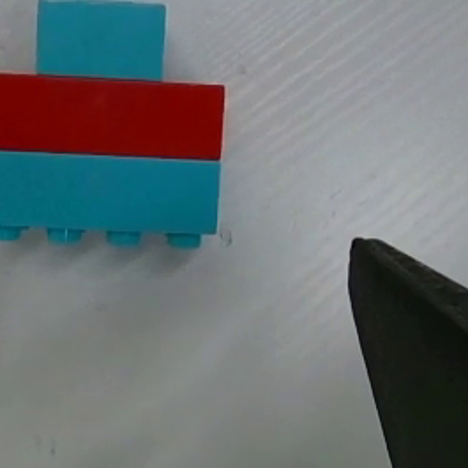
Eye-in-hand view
With image rows numbered from the top starting at zero, is the row number of the red block at x=22, y=112 larger than that of the glossy teal brick at x=87, y=37? Answer: yes
Would the NumPy slice img[:, img.shape[1] // 2:] include the glossy teal brick at x=87, y=37? Answer: no
If the picture stays fixed, which way must the frame move to put the glossy teal brick at x=87, y=37 in the centre, left or right? Answer: left
